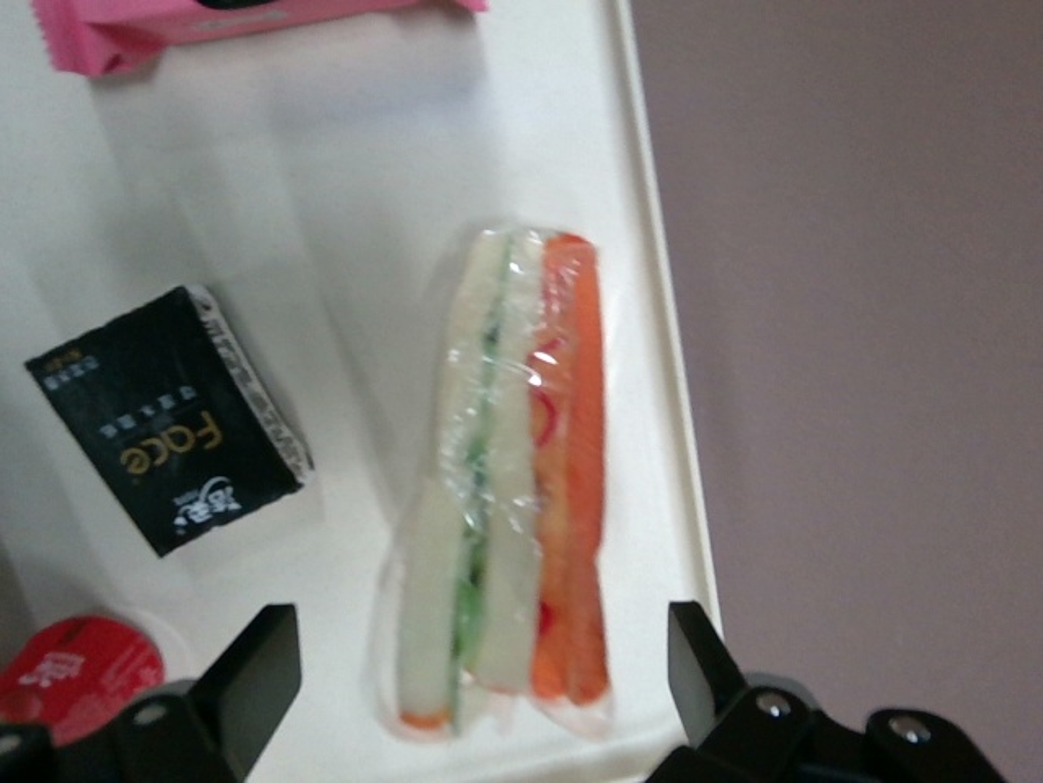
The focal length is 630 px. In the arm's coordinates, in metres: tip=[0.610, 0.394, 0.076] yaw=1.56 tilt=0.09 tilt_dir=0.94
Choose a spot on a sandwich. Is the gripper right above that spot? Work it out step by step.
Sandwich: at (507, 490)
Spot straight below the gripper: (488, 569)
Offset right in the image ≈ 0.006 m
Offset up in the image ≈ 0.021 m
Image right, in the arm's axes = (cos(yaw), sin(yaw)) = (cos(1.56), sin(1.56)) = (0.011, 1.000)
Image up, in the arm's axes = (-sin(yaw), cos(yaw)) = (-1.000, 0.011)
Move = offset right · image right + offset up · image up = 0.006 · (0.011, 1.000) + 0.021 · (-1.000, 0.011) = (-0.021, 0.006) m
Goal = tip + move = (0.610, 0.394) + (-0.021, 0.006) = (0.589, 0.400) m
Length of the move = √((-0.021)² + 0.006²) = 0.022 m
Lined up (within 0.02 m)? 0.022 ≥ 0.02, so no
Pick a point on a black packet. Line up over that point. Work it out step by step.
Black packet: at (170, 416)
Spot straight below the gripper: (488, 569)
Offset right in the image ≈ -0.095 m
Offset up in the image ≈ 0.041 m
Image right, in the arm's axes = (cos(yaw), sin(yaw)) = (cos(1.56), sin(1.56)) = (0.011, 1.000)
Image up, in the arm's axes = (-sin(yaw), cos(yaw)) = (-1.000, 0.011)
Move = offset right · image right + offset up · image up = -0.095 · (0.011, 1.000) + 0.041 · (-1.000, 0.011) = (-0.042, -0.095) m
Goal = tip + move = (0.610, 0.394) + (-0.042, -0.095) = (0.568, 0.299) m
Length of the move = √((-0.042)² + (-0.095)²) = 0.104 m
Lined up already (within 0.02 m)? 0.104 ≥ 0.02, so no
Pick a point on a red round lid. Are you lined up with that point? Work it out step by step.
Red round lid: at (74, 669)
Spot straight below the gripper: (488, 569)
Offset right in the image ≈ -0.137 m
Offset up in the image ≈ -0.042 m
Image right, in the arm's axes = (cos(yaw), sin(yaw)) = (cos(1.56), sin(1.56)) = (0.011, 1.000)
Image up, in the arm's axes = (-sin(yaw), cos(yaw)) = (-1.000, 0.011)
Move = offset right · image right + offset up · image up = -0.137 · (0.011, 1.000) + (-0.042) · (-1.000, 0.011) = (0.040, -0.137) m
Goal = tip + move = (0.610, 0.394) + (0.040, -0.137) = (0.650, 0.257) m
Length of the move = √(0.040² + (-0.137)²) = 0.143 m
Lined up (within 0.02 m)? 0.143 ≥ 0.02, so no
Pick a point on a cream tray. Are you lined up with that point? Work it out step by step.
Cream tray: at (375, 245)
Spot straight below the gripper: (488, 569)
Offset right in the image ≈ -0.035 m
Offset up in the image ≈ 0.092 m
Image right, in the arm's axes = (cos(yaw), sin(yaw)) = (cos(1.56), sin(1.56)) = (0.011, 1.000)
Image up, in the arm's axes = (-sin(yaw), cos(yaw)) = (-1.000, 0.011)
Move = offset right · image right + offset up · image up = -0.035 · (0.011, 1.000) + 0.092 · (-1.000, 0.011) = (-0.092, -0.034) m
Goal = tip + move = (0.610, 0.394) + (-0.092, -0.034) = (0.518, 0.360) m
Length of the move = √((-0.092)² + (-0.034)²) = 0.098 m
Lined up (within 0.02 m)? 0.098 ≥ 0.02, so no
